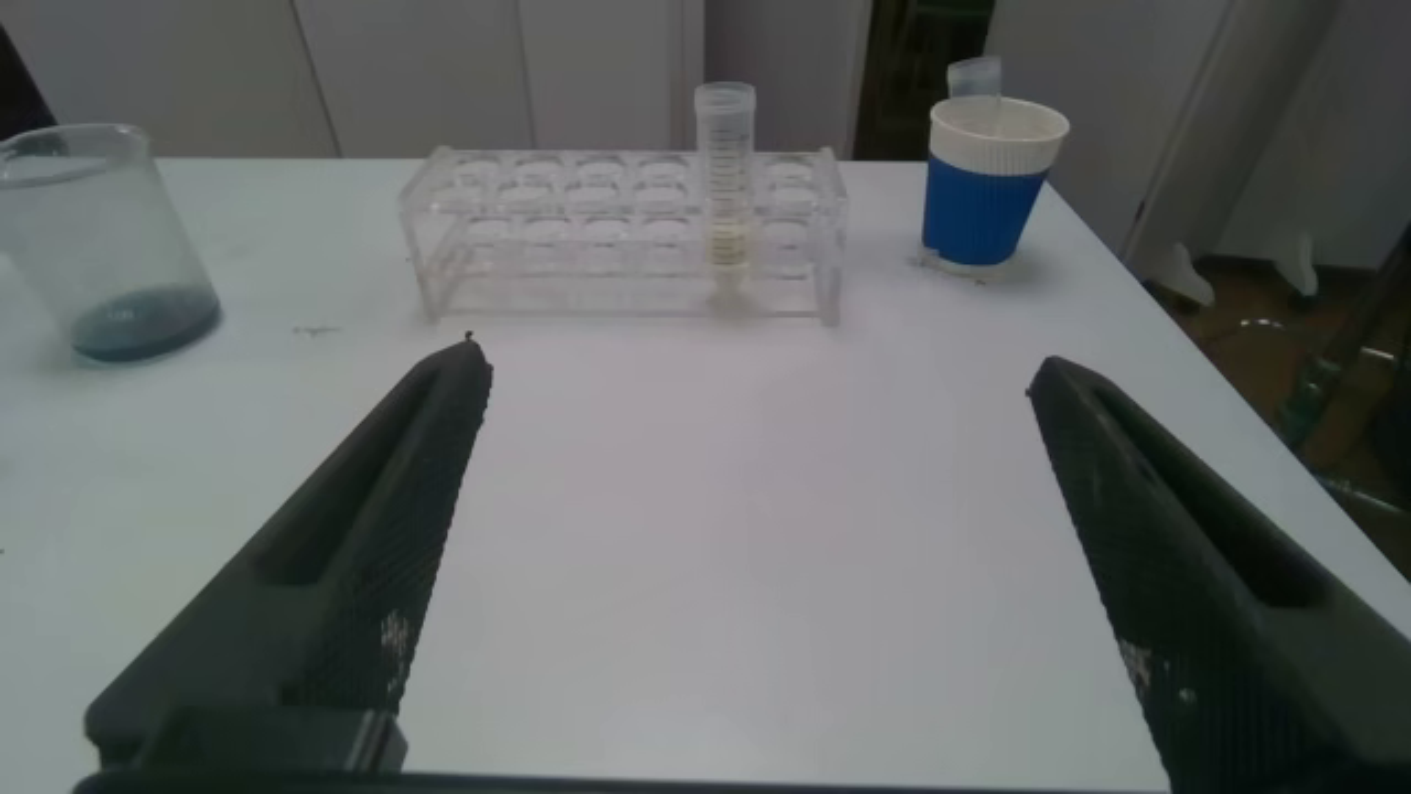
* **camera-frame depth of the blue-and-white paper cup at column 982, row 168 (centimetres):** 41
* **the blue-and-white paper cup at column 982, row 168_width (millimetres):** 62
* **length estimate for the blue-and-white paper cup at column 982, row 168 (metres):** 0.11
